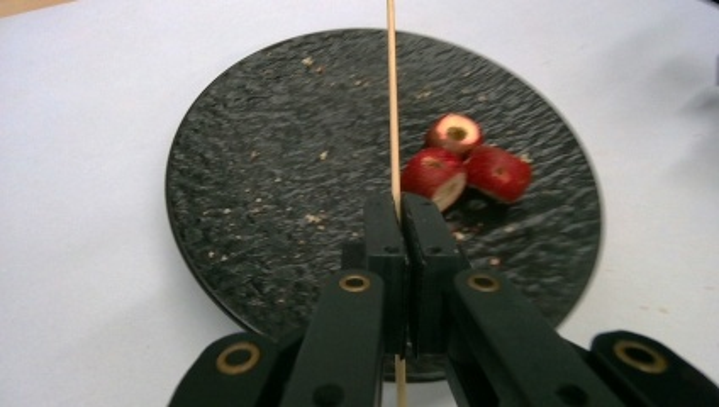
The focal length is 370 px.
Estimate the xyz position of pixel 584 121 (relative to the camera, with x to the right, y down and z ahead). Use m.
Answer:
(0.151, -0.056, 0.246)

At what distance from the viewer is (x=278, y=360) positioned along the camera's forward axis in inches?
2.32

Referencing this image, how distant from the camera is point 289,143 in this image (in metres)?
0.19

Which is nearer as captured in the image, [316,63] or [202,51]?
[316,63]

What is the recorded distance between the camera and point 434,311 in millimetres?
78

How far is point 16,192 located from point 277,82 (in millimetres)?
139

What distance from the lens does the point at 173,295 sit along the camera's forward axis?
0.16 meters

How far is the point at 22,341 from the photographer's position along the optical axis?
14.2 cm

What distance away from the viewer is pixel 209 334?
0.15 m

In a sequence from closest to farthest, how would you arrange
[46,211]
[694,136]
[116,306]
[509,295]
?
1. [509,295]
2. [116,306]
3. [46,211]
4. [694,136]

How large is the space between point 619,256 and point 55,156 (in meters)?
0.30

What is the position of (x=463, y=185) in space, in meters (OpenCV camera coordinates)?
(0.049, -0.009, 0.174)

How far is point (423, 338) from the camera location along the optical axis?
3.12 inches

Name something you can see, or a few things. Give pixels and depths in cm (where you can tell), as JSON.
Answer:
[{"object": "thin wooden skewer", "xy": [392, 102]}, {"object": "plate", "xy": [255, 170], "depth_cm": 17.9}]

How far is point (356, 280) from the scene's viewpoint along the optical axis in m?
0.07

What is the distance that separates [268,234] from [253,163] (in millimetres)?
41

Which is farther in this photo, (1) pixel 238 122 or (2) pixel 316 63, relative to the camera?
(2) pixel 316 63

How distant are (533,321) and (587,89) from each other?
268 millimetres
